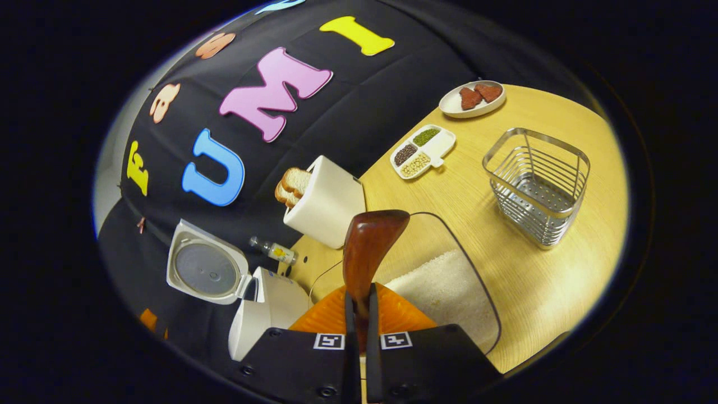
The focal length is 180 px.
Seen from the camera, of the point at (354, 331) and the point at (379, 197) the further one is the point at (379, 197).
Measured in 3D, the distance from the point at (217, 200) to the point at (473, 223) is 89.3 centimetres.
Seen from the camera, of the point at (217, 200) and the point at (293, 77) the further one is the point at (217, 200).
